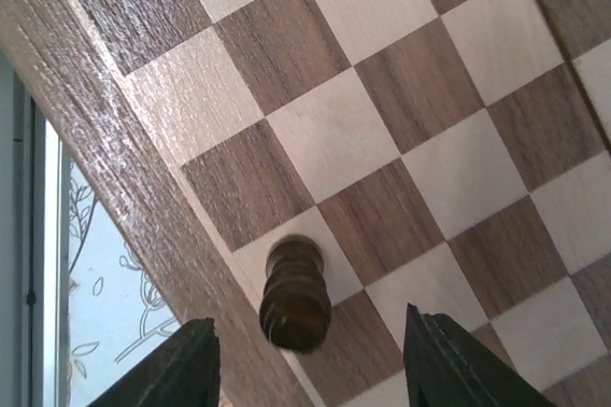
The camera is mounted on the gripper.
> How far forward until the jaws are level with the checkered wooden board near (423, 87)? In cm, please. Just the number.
6.7
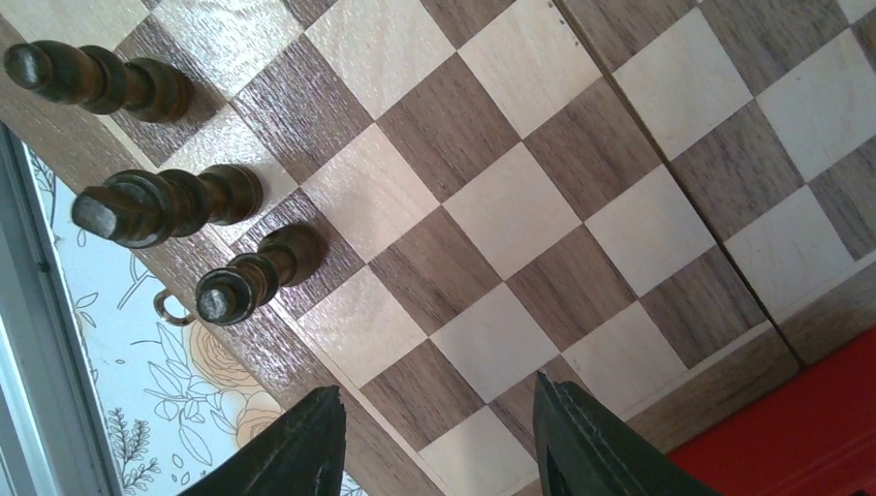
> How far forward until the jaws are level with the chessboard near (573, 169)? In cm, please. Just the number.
5.7
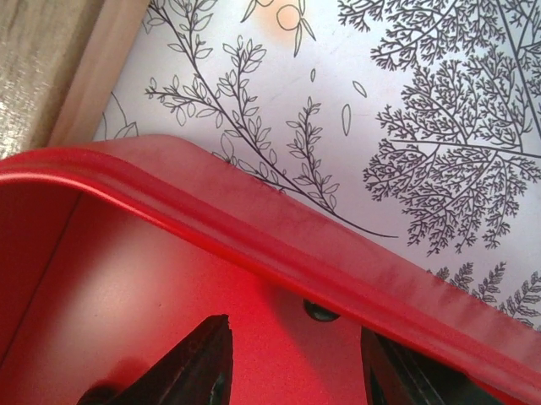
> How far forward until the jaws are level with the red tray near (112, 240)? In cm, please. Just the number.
2.3
